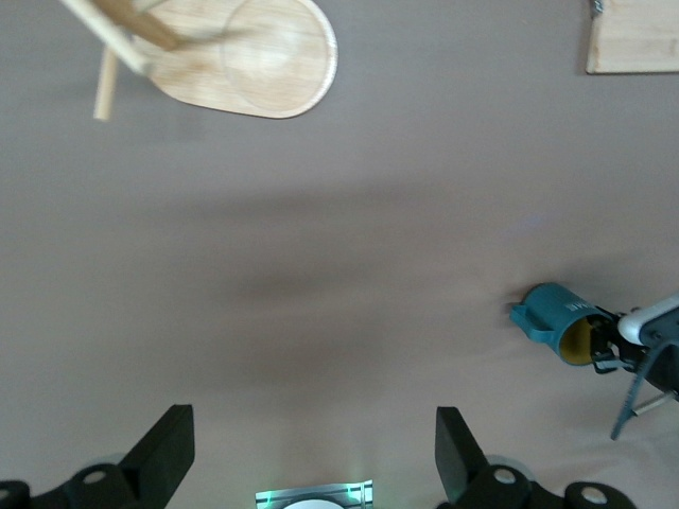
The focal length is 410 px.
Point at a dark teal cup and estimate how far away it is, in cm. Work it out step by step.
Pixel: (553, 315)
Edges: (523, 299), (590, 340)
Apparent size = √((590 - 523)² + (340 - 299)²) = 79 px
True size ≈ 10.0 cm
Depth = focal length × true size / apparent size = 410 × 10.0 / 79 = 51.9 cm
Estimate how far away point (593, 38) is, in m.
0.489
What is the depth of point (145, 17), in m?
0.358
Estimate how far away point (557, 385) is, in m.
0.661
